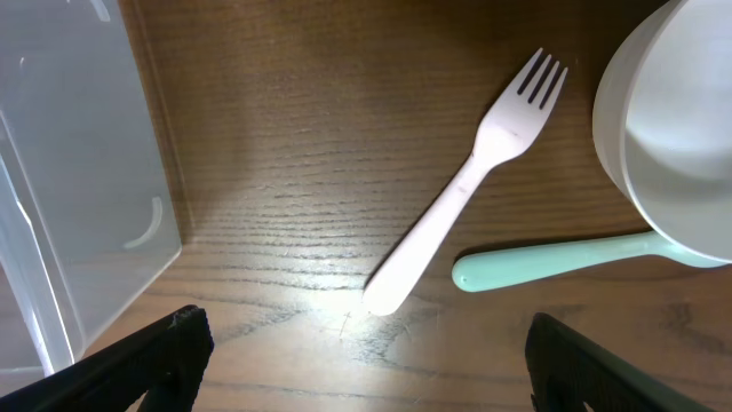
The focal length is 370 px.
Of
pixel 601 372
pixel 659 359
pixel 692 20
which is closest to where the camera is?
pixel 601 372

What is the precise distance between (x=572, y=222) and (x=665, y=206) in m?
0.040

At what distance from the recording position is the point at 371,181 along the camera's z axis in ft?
0.642

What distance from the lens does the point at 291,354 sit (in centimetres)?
23.3

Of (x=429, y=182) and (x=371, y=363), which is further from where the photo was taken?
(x=371, y=363)

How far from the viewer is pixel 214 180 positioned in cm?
20.2

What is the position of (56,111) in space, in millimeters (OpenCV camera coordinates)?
(-138, -42, 165)

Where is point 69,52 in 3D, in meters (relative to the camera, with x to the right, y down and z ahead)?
(-0.147, -0.076, 0.184)

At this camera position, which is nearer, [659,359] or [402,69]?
[402,69]

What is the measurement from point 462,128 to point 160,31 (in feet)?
0.512

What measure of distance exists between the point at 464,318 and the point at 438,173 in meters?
0.089

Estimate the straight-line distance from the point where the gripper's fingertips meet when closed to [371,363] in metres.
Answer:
0.150

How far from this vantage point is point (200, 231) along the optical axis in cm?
21.2

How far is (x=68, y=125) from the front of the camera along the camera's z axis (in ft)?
0.545

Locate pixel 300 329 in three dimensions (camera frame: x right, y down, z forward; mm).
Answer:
(-38, 76, 226)

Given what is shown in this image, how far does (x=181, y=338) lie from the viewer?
8.2 centimetres

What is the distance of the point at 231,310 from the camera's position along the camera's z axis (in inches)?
8.91

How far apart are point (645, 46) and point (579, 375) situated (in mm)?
123

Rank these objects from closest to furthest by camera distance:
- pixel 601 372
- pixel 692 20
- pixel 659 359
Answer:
pixel 601 372 → pixel 692 20 → pixel 659 359

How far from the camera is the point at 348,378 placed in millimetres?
235

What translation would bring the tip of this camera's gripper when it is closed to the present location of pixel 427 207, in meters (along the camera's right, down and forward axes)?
(0.034, -0.033, 0.103)

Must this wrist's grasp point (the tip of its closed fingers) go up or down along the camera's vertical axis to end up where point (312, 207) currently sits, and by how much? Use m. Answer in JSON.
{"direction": "up", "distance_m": 0.033}

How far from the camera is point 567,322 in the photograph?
21.2cm

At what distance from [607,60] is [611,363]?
0.156m

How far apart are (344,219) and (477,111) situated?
0.088 meters

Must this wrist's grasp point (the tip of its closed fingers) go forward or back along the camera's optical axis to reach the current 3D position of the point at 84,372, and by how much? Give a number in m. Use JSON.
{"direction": "back", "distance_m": 0.035}
